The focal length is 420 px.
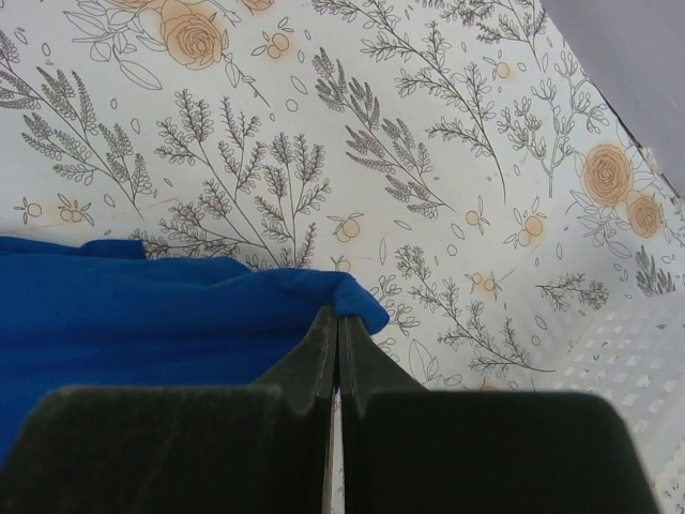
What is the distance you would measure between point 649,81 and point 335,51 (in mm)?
198

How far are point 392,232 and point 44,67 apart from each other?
0.589 feet

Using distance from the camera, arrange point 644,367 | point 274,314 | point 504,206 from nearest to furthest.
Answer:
point 274,314 → point 504,206 → point 644,367

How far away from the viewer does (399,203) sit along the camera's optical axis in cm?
23.0

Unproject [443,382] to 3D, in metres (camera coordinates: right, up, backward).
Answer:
(0.057, -0.069, -0.239)

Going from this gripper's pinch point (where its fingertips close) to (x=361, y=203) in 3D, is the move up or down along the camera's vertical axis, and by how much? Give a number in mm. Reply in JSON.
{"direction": "up", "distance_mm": 50}

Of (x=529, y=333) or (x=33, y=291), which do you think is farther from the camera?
(x=529, y=333)

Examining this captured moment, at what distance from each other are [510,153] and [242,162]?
0.507 ft

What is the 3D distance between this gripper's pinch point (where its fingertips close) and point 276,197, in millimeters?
88

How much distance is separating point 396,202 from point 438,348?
85mm

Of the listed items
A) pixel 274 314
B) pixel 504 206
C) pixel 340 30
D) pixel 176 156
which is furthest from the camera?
pixel 504 206

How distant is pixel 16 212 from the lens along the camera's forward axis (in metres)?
0.183

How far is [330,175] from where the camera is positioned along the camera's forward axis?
0.219 metres

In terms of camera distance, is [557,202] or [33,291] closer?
[33,291]

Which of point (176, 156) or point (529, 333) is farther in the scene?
point (529, 333)

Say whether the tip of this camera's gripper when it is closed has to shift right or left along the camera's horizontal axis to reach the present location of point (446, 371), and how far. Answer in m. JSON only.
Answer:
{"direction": "right", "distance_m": 0.061}

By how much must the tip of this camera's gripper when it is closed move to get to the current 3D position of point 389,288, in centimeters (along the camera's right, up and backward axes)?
(2.6, 0.5, -8.0)

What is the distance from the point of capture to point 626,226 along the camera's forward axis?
0.271 metres

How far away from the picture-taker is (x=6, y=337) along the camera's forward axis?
170 mm

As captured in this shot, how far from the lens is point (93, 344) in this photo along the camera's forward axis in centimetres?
17.8

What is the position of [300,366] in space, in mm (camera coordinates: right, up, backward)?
(-9, -23, -90)

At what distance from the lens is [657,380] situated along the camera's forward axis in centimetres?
27.5

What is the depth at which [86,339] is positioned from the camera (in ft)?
0.582

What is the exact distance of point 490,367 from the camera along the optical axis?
0.808 ft

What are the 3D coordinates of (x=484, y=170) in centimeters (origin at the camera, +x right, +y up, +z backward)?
(8.2, 5.3, -24.3)

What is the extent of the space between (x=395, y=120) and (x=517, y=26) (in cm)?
10.0

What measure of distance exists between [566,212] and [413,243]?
0.105 meters
